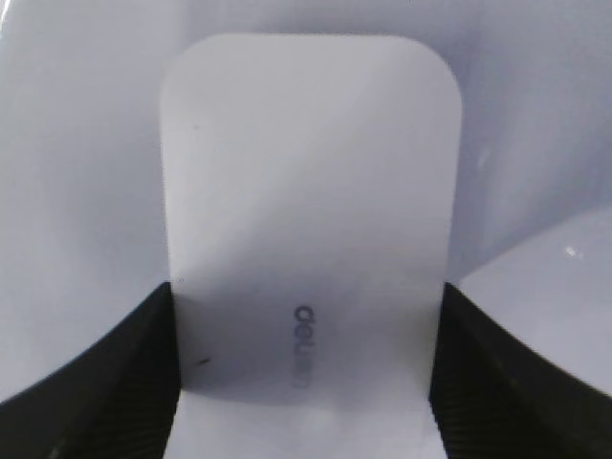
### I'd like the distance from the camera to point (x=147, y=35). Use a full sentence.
Seen from the camera, point (x=147, y=35) lies at a depth of 0.120 metres.

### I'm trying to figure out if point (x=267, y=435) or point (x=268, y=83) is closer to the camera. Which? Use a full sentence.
Of point (x=267, y=435) and point (x=268, y=83), the one in front from the camera's view is point (x=268, y=83).

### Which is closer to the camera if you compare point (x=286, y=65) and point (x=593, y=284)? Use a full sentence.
Of point (x=286, y=65) and point (x=593, y=284), the camera is closer to point (x=286, y=65).

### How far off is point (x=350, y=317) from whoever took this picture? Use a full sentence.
From where the picture was taken, point (x=350, y=317) is about 0.105 metres away.

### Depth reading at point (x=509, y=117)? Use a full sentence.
From where the picture was taken, point (x=509, y=117) is about 0.123 metres away.

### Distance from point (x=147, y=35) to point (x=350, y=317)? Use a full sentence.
The segment joining point (x=350, y=317) and point (x=147, y=35) has a length of 0.087 metres.

